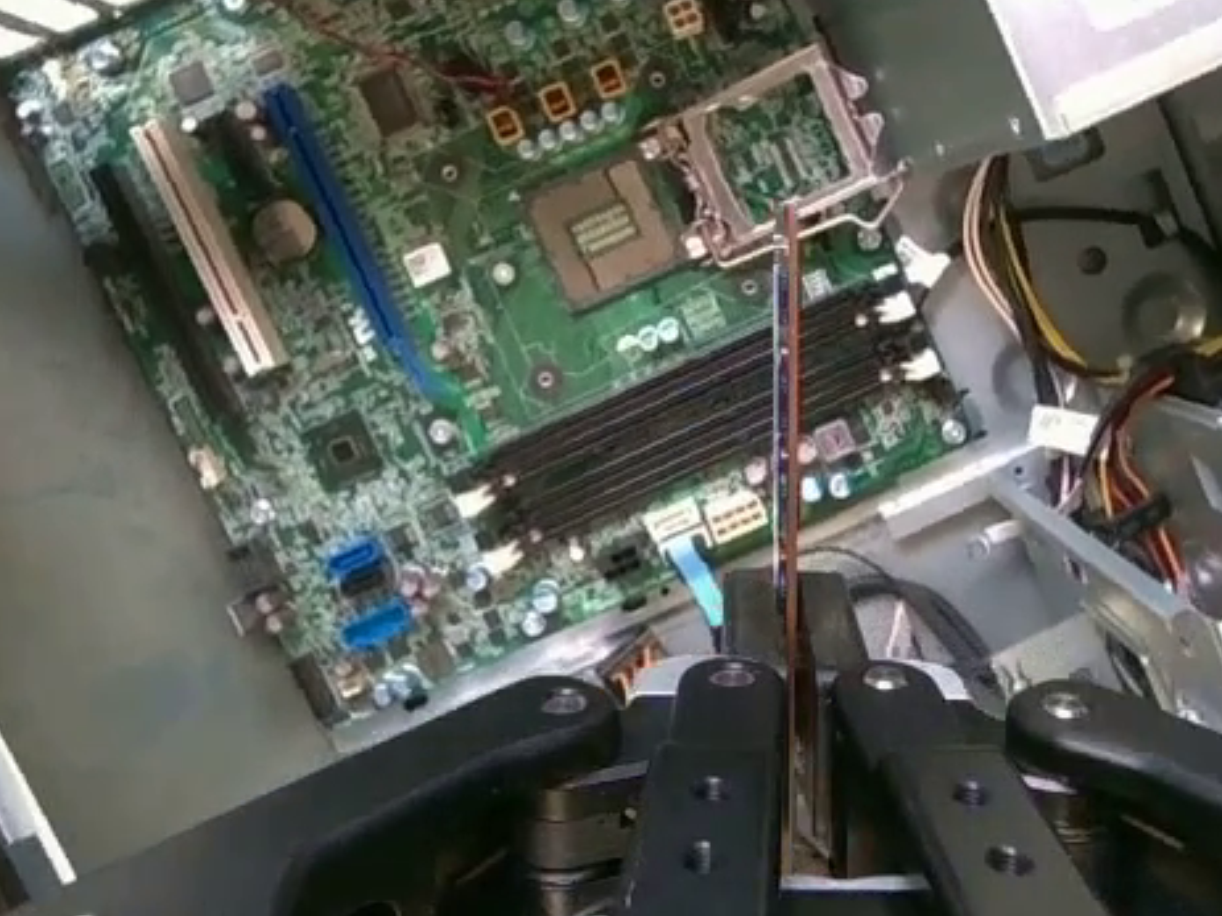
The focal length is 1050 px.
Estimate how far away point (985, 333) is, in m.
0.364
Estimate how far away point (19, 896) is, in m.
0.197
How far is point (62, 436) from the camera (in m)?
0.295
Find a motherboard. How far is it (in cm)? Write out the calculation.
Location: (426, 215)
Edges: (168, 408), (858, 109)
Apparent size = √((858 - 168)² + (408 - 109)²) = 752 px
Physical size ≈ 24.6 cm
Depth = focal length × physical size / apparent size = 1050 × 24.6 / 752 = 34.3 cm
